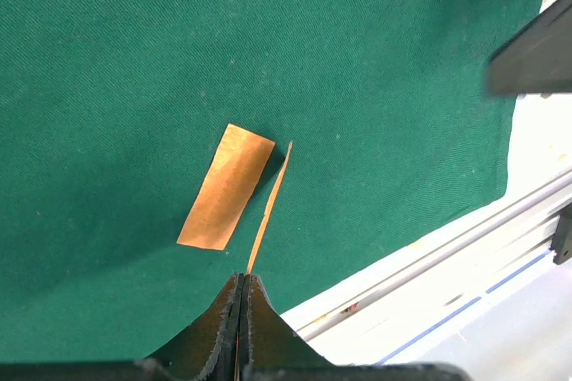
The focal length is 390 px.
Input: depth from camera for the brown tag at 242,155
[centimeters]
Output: 16.5
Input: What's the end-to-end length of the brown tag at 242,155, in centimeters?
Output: 5.6
